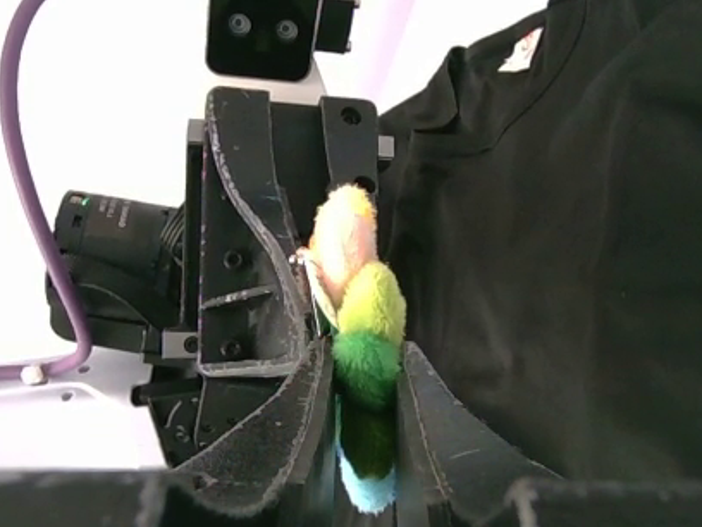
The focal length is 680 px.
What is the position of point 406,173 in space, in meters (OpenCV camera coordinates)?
(0.039, -0.063, 0.469)

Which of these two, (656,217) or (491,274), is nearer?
(656,217)

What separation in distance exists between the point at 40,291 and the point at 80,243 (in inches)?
17.71

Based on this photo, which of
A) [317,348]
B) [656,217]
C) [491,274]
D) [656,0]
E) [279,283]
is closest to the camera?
[317,348]

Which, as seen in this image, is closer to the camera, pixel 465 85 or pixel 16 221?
pixel 465 85

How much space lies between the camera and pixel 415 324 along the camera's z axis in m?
0.44

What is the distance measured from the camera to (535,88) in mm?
369

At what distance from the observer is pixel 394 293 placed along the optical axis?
5.23 inches

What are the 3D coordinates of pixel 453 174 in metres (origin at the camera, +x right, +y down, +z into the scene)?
(0.067, -0.058, 0.440)

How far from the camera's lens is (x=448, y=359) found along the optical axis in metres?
0.39

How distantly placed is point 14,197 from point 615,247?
58.9 cm

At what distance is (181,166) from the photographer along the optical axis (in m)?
0.68

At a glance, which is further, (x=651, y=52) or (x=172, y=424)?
(x=172, y=424)

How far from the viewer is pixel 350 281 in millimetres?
136

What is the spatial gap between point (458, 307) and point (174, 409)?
0.548ft

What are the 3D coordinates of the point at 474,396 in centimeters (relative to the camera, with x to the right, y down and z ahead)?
(6.4, 6.9, 34.7)

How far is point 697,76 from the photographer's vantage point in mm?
250

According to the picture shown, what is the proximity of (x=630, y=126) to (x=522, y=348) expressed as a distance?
0.365ft

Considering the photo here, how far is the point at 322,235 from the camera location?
14.7 cm

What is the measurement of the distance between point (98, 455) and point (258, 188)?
0.678 feet

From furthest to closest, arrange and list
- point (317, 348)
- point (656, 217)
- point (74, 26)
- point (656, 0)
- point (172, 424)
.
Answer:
point (74, 26) → point (172, 424) → point (656, 0) → point (656, 217) → point (317, 348)

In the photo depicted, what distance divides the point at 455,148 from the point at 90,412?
27.0cm

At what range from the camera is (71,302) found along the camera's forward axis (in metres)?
0.29
